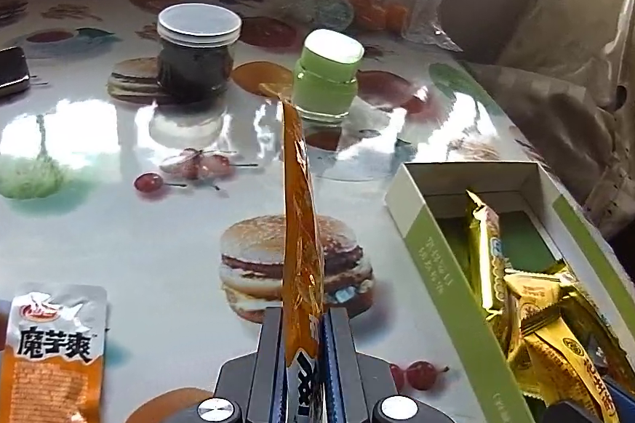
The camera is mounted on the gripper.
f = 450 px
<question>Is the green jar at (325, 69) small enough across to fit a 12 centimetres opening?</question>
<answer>Yes.</answer>
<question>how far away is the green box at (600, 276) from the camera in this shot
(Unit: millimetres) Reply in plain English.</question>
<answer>The depth of the green box at (600, 276) is 287 millimetres.</answer>
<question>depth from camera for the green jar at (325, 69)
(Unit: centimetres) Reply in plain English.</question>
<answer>From where the picture was taken, the green jar at (325, 69) is about 34.0 centimetres away.</answer>
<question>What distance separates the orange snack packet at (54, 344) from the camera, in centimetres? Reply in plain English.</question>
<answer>The range from the camera to the orange snack packet at (54, 344) is 19.1 centimetres.</answer>
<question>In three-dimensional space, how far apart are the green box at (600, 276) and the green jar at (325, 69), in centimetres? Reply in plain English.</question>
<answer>The actual distance between the green box at (600, 276) and the green jar at (325, 69) is close to 27.3 centimetres.</answer>
